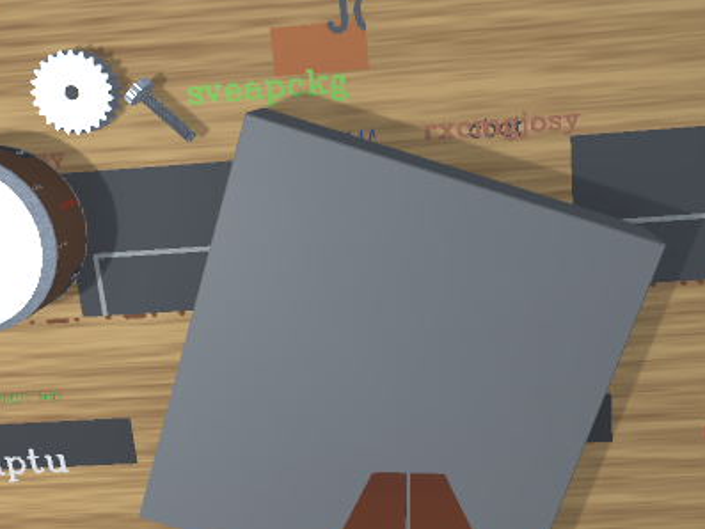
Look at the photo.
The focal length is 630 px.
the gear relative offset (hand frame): Left: 16 centimeters, then up: 7 centimeters, then forward: 17 centimeters.
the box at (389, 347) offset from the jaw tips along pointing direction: 15 centimeters.
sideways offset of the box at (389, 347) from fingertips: Left: 1 centimeter.
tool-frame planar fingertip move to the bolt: Left: 12 centimeters, then up: 6 centimeters.
